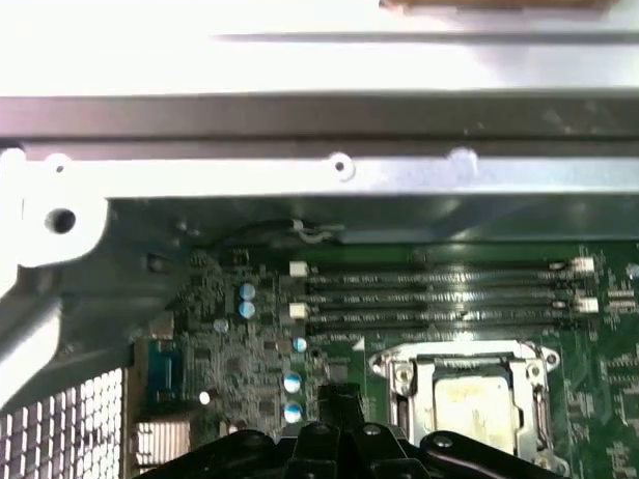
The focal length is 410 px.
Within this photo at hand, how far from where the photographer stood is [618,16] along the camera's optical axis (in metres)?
0.274

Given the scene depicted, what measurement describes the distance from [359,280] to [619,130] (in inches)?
6.08

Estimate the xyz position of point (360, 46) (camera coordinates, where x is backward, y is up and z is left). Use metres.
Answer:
(-0.265, 0.125, -0.026)

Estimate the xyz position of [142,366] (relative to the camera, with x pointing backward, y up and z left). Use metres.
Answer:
(-0.193, -0.060, 0.084)

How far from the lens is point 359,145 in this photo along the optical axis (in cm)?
7.6

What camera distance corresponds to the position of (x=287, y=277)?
0.700 ft

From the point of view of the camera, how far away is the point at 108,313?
117mm

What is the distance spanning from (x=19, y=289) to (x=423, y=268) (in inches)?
7.42

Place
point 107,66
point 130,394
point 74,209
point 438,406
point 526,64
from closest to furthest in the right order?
1. point 74,209
2. point 130,394
3. point 438,406
4. point 107,66
5. point 526,64

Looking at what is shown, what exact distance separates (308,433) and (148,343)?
0.124 meters

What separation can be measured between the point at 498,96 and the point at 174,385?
19.7 cm

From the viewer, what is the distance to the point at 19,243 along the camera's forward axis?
0.071m

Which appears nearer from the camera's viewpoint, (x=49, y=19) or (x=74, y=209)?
(x=74, y=209)

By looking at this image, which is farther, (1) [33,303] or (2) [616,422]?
(2) [616,422]

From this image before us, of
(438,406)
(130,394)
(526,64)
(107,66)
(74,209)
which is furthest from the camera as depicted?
(526,64)

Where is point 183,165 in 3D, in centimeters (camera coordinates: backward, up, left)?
(-7.3, 1.3, 2.4)

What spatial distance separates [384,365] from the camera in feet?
0.712

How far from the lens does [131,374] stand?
180 millimetres

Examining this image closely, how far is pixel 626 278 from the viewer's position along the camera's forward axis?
0.232m

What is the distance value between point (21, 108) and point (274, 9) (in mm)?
230

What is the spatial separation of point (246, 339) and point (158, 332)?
0.152 ft

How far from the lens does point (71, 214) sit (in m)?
0.074
